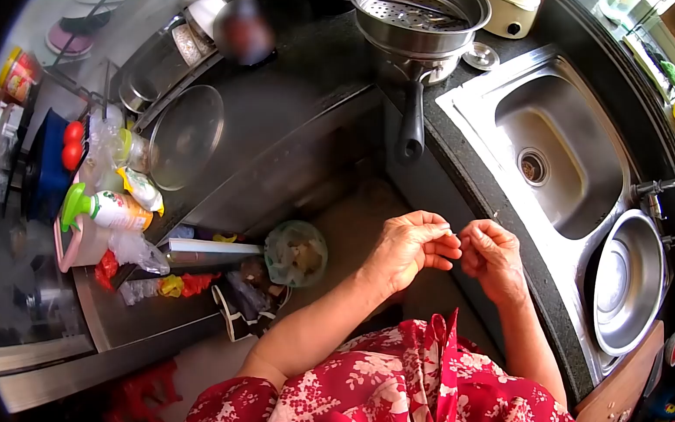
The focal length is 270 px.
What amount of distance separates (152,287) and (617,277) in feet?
4.499

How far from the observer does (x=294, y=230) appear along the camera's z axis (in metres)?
1.032

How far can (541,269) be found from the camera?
36.5cm

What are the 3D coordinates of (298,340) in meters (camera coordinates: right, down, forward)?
(-0.048, 0.149, 0.283)

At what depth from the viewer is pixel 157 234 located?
503 mm

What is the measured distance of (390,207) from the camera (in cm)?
115.8

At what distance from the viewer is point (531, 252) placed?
14.61 inches

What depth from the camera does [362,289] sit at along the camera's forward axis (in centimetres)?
28.3

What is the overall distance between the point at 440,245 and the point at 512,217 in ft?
0.607

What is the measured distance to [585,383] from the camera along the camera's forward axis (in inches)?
11.73

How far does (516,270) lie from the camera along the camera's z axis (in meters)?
0.263

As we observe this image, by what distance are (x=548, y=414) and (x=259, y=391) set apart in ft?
0.825

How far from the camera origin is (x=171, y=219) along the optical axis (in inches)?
19.68

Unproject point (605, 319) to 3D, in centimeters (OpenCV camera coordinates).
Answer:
(67.7, 27.6, 37.3)

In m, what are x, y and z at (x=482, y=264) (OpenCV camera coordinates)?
(0.182, 0.067, 0.297)
